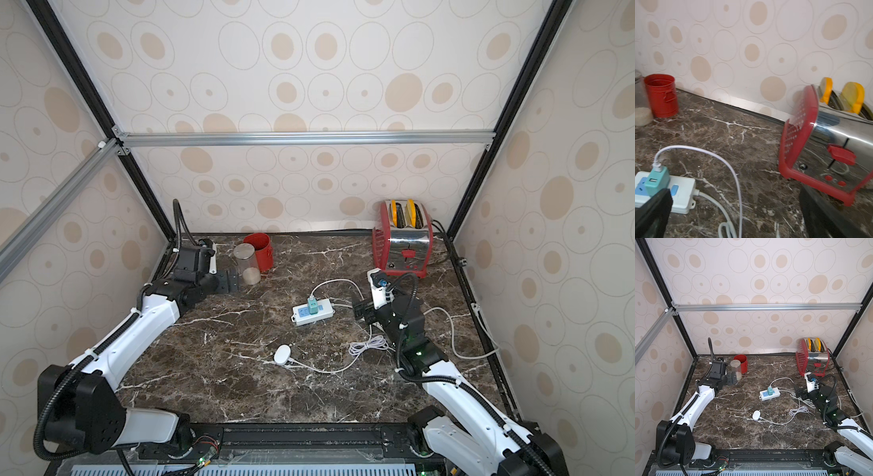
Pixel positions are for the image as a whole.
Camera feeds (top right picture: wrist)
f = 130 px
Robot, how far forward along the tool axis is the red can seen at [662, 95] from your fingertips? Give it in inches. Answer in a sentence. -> Along the gripper's pointing direction, the red can seen at [662, 95] lies ahead of the fingertips by 13.7 inches.
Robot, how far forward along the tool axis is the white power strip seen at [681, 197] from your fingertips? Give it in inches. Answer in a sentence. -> Along the gripper's pointing direction, the white power strip seen at [681, 197] lies ahead of the fingertips by 4.3 inches.
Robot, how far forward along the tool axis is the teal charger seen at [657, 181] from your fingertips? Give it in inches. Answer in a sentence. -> Along the gripper's pointing direction, the teal charger seen at [657, 181] lies ahead of the fingertips by 4.1 inches.
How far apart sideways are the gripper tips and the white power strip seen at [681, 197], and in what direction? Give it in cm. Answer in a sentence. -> I need to move sideways to line up with the white power strip seen at [681, 197], and the move is 10.9 centimeters to the left.
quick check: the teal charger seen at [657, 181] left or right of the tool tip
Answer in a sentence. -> The teal charger seen at [657, 181] lies to the gripper's left.
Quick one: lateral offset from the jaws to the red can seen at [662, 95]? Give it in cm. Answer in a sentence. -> The side offset from the fingertips to the red can seen at [662, 95] works out to 23.9 centimeters to the left.
